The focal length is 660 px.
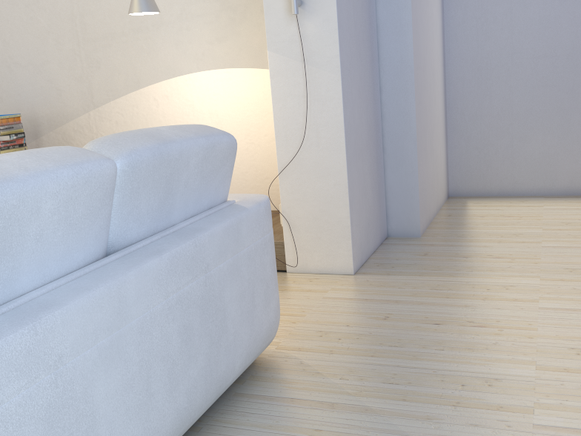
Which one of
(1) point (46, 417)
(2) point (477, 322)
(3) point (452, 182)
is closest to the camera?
(1) point (46, 417)

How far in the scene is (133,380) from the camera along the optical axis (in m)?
1.50

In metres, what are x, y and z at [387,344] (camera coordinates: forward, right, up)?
(2.36, 0.35, -0.45)

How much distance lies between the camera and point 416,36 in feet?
11.9

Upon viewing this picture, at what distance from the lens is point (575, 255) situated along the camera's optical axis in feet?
10.5

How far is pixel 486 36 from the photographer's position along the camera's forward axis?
4.48m

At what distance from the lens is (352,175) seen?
10.3 ft

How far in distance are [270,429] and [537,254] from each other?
194 cm

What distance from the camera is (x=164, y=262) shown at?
1616mm

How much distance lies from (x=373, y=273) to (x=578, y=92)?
7.27 feet

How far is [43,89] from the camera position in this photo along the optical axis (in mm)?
4462

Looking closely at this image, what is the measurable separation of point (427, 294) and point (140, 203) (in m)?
1.54

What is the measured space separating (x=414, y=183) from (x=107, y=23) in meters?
2.17

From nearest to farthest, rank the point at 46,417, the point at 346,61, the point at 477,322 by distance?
1. the point at 46,417
2. the point at 477,322
3. the point at 346,61

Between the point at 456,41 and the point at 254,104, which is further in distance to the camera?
the point at 456,41

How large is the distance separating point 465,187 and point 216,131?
3.08 m

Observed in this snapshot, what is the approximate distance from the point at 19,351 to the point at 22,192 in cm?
31

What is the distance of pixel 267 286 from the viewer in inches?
86.7

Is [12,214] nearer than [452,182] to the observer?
Yes

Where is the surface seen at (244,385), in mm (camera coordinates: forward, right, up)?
(2144, -151, -545)

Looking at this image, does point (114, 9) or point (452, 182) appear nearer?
point (114, 9)

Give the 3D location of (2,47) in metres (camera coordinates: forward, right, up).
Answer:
(4.50, -1.95, 1.16)

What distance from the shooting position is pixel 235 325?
1975 millimetres
